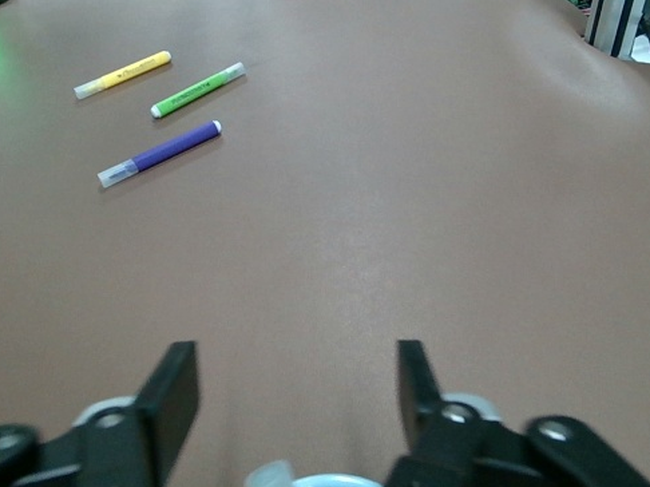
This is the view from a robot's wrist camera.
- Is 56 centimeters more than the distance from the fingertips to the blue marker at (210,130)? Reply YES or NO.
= YES.
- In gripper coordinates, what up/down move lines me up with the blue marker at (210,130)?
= 6.0 centimeters up.
